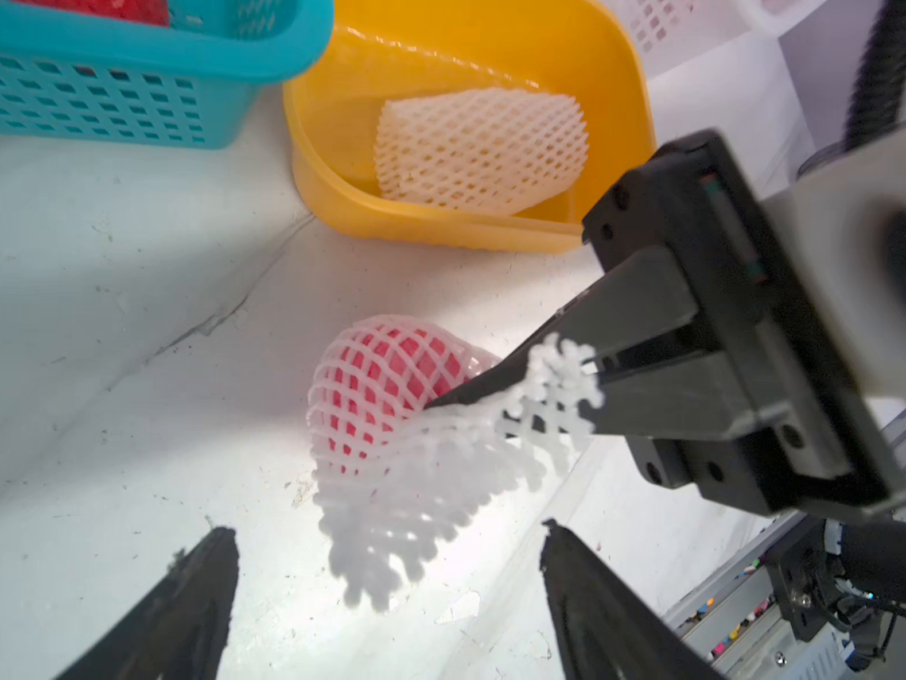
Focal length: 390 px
Aligning the claw with the yellow tub near x=415, y=42 in the gripper's frame takes 0.014 meters right and 0.135 meters up.
In my own camera frame, to point at the teal basket near x=136, y=89 I have to go up.
From the hand's current position, the teal basket near x=136, y=89 is to the left.
For the fingertips to be even with the teal basket near x=136, y=89, the arm must advance 0.114 meters.
Counting only the direction the gripper points, the yellow tub near x=415, y=42 is ahead of the jaw tips by 0.269 meters.
